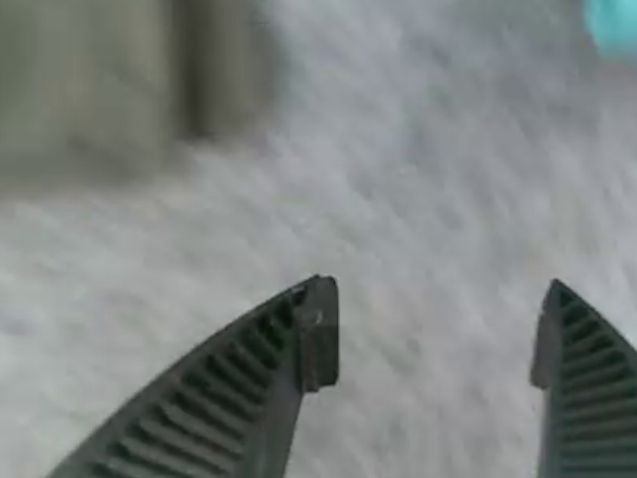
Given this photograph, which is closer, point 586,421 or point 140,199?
point 586,421

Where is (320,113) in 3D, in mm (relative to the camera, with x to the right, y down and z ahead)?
(0, -31, 178)

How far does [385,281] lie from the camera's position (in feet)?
0.622

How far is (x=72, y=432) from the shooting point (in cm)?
19.7

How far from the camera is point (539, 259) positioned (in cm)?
18.9

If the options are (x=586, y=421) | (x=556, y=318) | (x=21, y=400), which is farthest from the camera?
(x=21, y=400)

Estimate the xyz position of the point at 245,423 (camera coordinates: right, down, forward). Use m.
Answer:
(-0.009, 0.024, 0.097)

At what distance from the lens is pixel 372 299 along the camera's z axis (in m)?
0.191

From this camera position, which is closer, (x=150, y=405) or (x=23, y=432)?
(x=150, y=405)

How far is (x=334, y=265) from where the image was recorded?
18.8cm

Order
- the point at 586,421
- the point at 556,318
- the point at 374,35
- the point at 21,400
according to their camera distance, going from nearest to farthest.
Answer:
the point at 586,421, the point at 556,318, the point at 374,35, the point at 21,400

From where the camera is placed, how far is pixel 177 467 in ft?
0.290

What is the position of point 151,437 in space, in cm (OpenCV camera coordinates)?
(-2.0, 2.4, 9.2)

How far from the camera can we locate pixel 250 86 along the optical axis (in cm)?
17.7

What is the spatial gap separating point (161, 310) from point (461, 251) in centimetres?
7.9

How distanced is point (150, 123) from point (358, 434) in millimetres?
99

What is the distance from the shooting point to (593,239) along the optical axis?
0.617 feet

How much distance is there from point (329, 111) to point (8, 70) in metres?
0.076

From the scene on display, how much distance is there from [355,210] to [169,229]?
0.154 feet

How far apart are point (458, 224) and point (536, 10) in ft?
0.192

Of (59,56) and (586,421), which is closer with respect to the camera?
(586,421)

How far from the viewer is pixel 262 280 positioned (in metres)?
0.188

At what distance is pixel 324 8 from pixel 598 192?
8.6cm
